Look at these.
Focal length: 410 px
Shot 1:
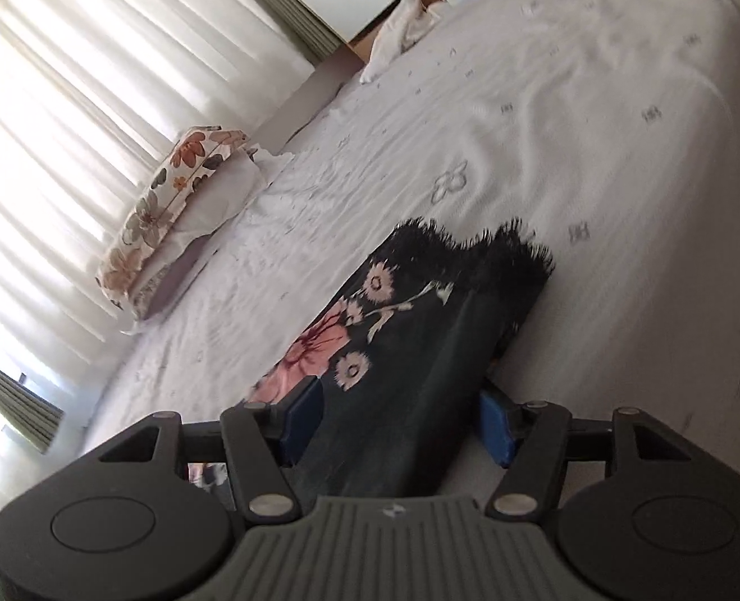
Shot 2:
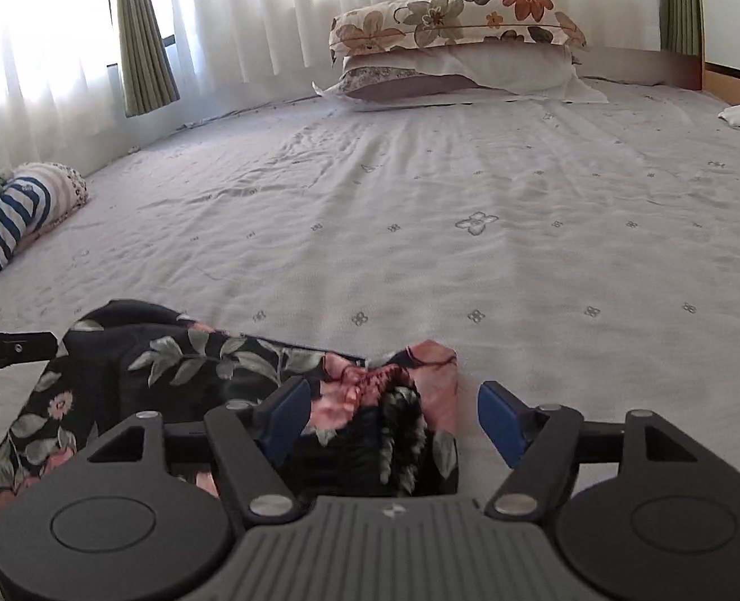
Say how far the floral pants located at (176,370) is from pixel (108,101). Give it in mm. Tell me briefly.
approx 1657 millimetres
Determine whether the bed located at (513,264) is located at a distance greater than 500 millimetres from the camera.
no
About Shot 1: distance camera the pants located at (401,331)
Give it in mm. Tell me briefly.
220 millimetres.
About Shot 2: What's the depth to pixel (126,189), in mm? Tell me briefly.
Estimated at 851 millimetres.
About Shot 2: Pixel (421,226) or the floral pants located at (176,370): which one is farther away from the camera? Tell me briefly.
My answer is pixel (421,226).
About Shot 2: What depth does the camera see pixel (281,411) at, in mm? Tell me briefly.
Its depth is about 108 millimetres.
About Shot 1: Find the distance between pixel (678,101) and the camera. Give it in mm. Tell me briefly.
That's 149 millimetres.
